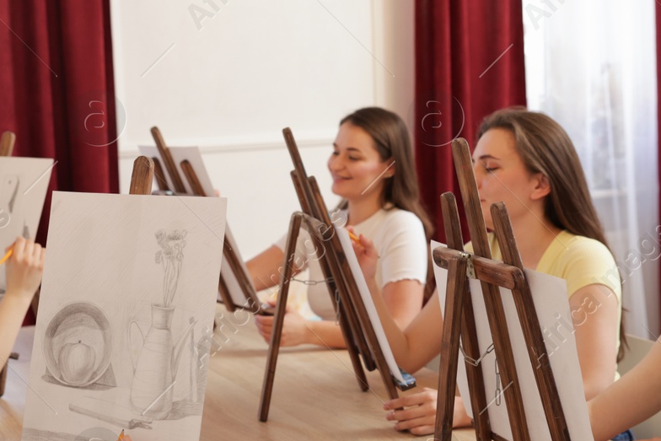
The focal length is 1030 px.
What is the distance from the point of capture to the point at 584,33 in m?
4.83

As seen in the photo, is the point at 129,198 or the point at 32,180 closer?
the point at 129,198

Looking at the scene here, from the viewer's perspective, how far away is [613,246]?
196 inches

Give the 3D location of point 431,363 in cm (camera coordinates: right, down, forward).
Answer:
(27, 38, 274)

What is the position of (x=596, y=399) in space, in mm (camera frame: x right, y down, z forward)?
(494, 333, 1939)

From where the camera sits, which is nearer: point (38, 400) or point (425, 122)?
point (38, 400)

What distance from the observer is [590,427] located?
4.82 ft

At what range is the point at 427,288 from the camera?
442 cm

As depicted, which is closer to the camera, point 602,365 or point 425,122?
point 602,365

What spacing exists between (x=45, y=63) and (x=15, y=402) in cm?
168

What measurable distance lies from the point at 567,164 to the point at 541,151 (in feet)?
0.27

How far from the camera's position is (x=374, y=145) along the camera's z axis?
3.04 m

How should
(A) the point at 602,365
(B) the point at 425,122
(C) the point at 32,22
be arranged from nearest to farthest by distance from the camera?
(A) the point at 602,365, (C) the point at 32,22, (B) the point at 425,122

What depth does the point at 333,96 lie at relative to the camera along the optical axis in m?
4.38

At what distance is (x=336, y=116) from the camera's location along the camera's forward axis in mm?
4398

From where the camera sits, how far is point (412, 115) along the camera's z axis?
4541 millimetres

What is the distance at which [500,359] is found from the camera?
5.21ft

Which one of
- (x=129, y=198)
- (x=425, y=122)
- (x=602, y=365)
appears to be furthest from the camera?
(x=425, y=122)

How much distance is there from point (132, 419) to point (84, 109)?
8.14 feet

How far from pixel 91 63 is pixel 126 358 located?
2.47 m

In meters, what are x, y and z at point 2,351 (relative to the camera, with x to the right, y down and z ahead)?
(-0.71, 0.28, 2.19)

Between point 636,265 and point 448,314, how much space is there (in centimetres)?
367

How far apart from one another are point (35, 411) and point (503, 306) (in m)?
0.72
